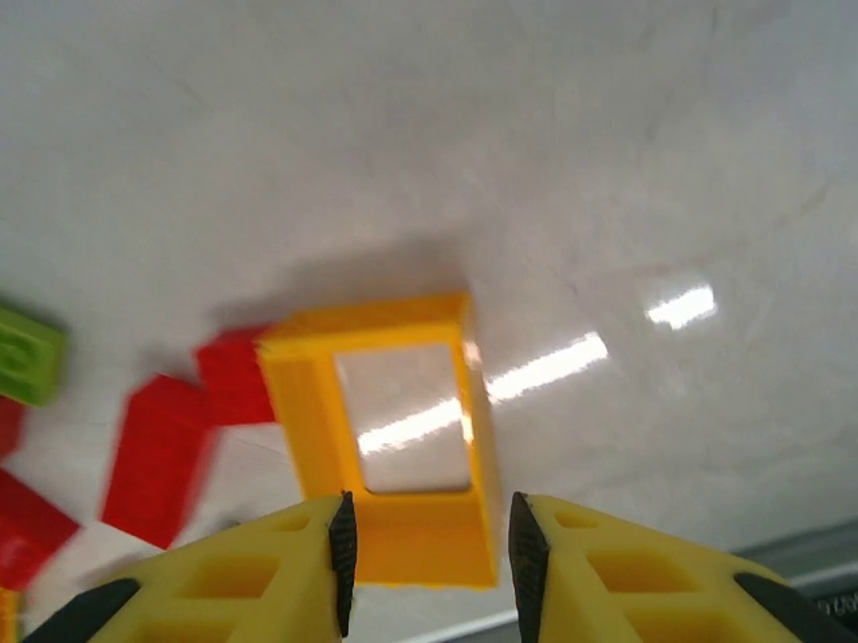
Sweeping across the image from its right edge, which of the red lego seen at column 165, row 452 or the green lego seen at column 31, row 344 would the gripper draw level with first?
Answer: the red lego
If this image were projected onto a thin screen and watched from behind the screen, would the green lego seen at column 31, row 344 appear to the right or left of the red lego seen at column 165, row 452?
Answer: right
